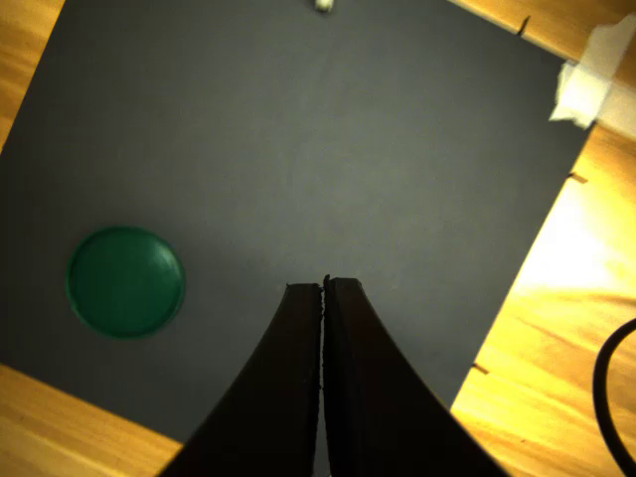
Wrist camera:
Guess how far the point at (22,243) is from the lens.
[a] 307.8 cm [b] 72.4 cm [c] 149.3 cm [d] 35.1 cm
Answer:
[d] 35.1 cm
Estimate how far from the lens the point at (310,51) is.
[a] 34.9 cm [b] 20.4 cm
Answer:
[a] 34.9 cm
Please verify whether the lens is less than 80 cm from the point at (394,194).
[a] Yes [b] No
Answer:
[a] Yes
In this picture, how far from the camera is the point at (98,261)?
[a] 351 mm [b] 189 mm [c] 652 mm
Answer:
[a] 351 mm
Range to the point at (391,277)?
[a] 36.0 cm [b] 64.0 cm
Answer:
[a] 36.0 cm
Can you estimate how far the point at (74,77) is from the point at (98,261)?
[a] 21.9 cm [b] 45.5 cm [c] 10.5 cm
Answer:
[c] 10.5 cm
